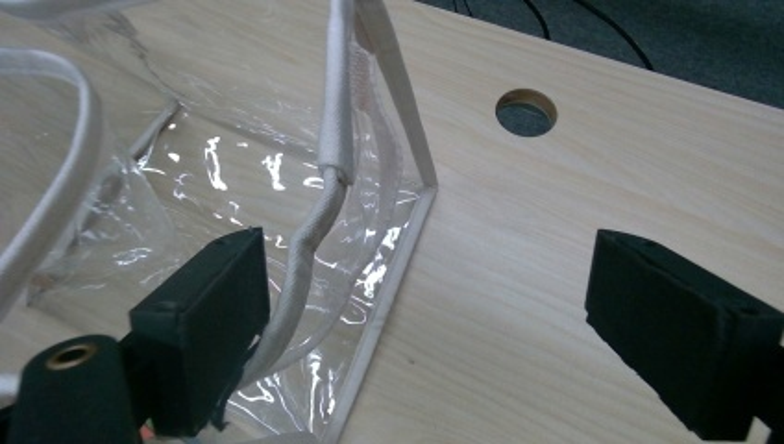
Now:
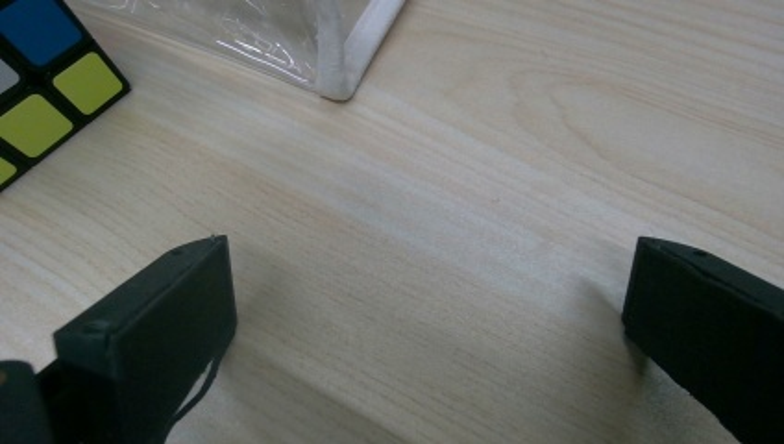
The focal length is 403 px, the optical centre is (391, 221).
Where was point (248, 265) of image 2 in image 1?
out of view
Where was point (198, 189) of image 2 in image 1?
out of view
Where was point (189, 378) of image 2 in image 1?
on the gripper
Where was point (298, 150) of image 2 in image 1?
out of view
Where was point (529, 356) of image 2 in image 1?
out of view
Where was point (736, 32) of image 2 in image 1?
[549, 403]
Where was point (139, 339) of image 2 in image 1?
on the gripper
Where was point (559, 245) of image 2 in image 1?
out of view
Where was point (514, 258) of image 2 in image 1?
out of view
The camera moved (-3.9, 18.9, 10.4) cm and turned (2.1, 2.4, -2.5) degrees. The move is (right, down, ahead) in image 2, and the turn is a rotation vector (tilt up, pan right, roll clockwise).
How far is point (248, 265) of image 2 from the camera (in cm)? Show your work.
Match in image 1: out of view, so can't triangulate
Estimated depth ~ 10.3 cm
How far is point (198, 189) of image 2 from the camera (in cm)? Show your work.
Match in image 1: out of view, so can't triangulate
Estimated depth ~ 11.3 cm
